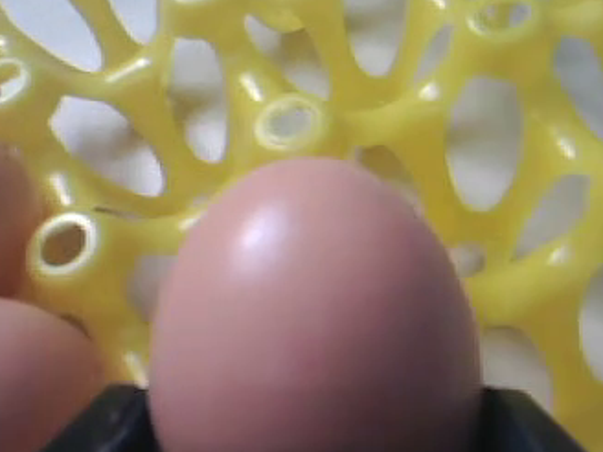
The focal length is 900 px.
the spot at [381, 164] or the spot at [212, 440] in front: spot at [212, 440]
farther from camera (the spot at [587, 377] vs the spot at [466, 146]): spot at [466, 146]
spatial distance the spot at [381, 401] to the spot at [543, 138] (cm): 10.0
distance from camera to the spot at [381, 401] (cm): 10.1
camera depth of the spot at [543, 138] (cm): 18.4
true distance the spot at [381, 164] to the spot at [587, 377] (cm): 6.5
